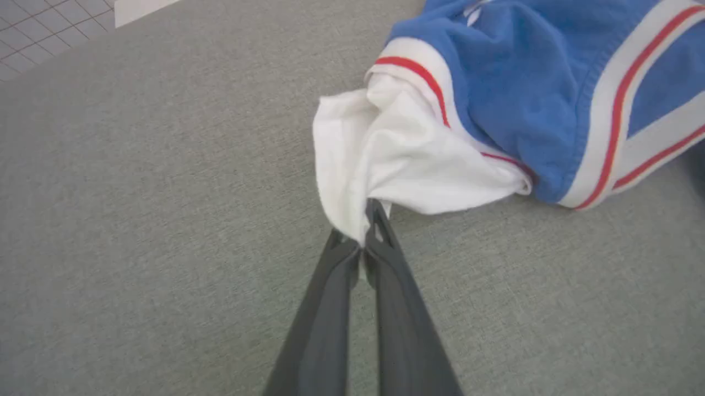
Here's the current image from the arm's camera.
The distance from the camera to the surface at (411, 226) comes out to fifteen centimetres.
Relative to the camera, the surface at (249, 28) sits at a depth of twenty-one centimetres.
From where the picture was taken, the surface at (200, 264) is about sixteen centimetres away.
